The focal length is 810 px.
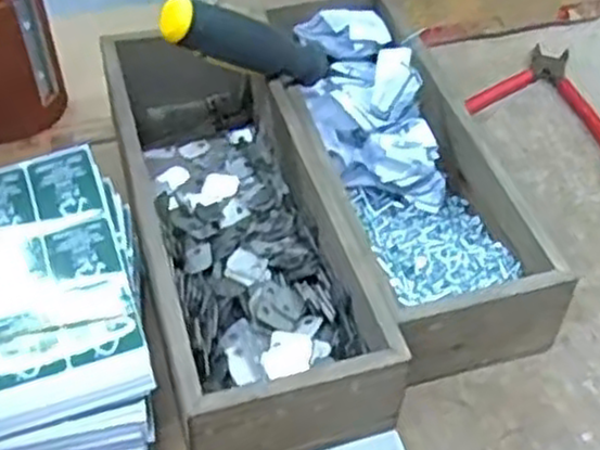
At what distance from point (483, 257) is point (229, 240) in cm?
14.1

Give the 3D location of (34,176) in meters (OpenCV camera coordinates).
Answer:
(-0.141, -0.026, 0.429)

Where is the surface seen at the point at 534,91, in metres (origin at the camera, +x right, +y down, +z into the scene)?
(0.173, -0.098, 0.595)

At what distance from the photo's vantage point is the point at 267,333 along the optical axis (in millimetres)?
395

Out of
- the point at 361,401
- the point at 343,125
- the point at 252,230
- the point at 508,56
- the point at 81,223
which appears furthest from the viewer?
the point at 508,56

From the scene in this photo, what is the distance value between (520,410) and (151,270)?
0.20m

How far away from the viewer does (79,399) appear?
1.154ft

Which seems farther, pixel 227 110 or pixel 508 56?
pixel 508 56

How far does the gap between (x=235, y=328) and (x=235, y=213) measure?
10.1 cm

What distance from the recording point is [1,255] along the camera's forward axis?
401mm

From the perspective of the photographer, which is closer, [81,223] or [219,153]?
[81,223]

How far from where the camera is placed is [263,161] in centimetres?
51.2

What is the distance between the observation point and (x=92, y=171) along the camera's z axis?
43.3cm

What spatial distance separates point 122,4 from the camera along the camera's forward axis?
0.69 meters

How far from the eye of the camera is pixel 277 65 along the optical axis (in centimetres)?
47.8

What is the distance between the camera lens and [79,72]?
60.2 centimetres

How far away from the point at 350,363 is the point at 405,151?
6.66 inches

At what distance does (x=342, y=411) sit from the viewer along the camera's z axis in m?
0.36

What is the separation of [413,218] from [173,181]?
0.497ft

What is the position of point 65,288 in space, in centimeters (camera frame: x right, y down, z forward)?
(-11.2, 3.1, 38.7)

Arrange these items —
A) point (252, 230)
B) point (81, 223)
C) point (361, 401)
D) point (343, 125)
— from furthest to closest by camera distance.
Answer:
point (343, 125), point (252, 230), point (81, 223), point (361, 401)

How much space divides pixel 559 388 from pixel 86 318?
0.25 meters

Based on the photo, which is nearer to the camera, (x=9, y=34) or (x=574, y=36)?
(x=9, y=34)
